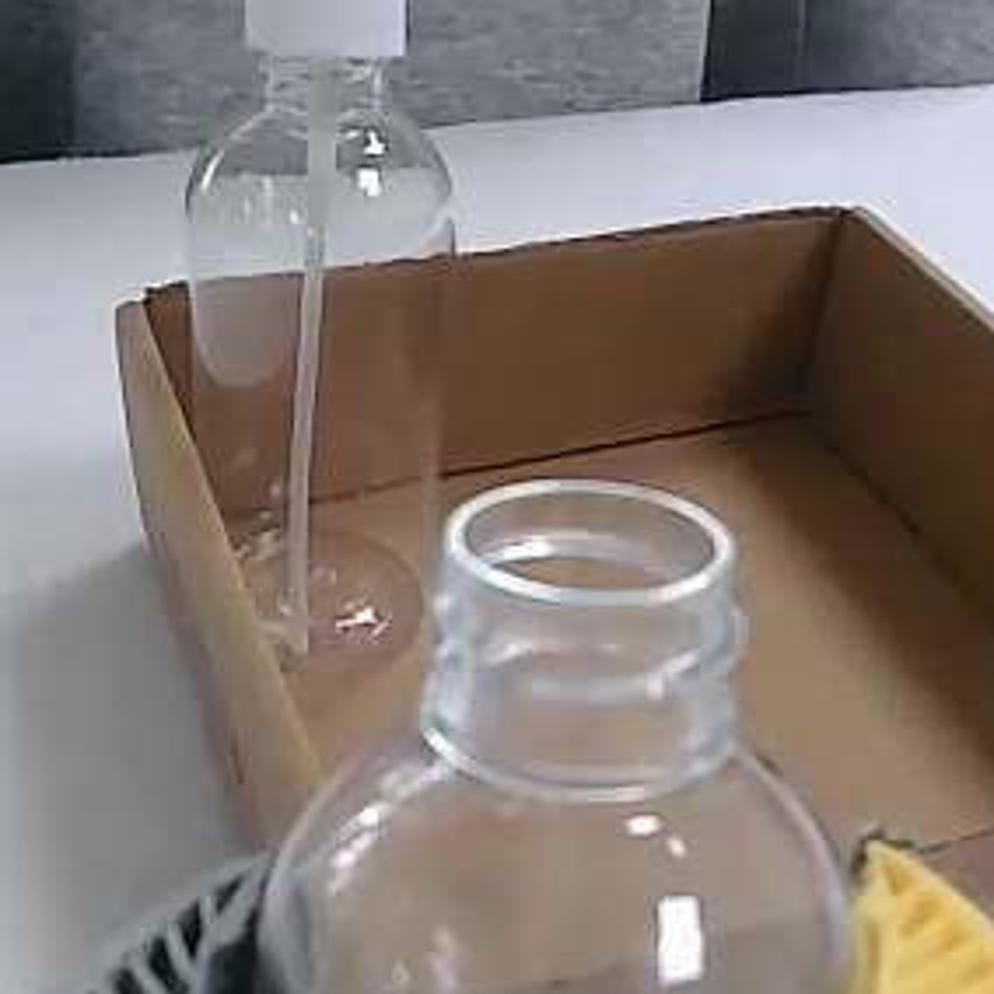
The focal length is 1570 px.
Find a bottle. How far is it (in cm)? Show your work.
Position in the image: (316, 348)
Edge pixels: (187, 192), (449, 192)
Apparent size = 449 - 187 = 262 px
Physical size ≈ 4.1 cm
Distance = focal length * physical size / apparent size = 1570 * 4.1 / 262 = 24.6 cm
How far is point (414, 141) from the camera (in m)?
0.248
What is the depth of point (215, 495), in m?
0.278
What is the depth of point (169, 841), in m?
0.264
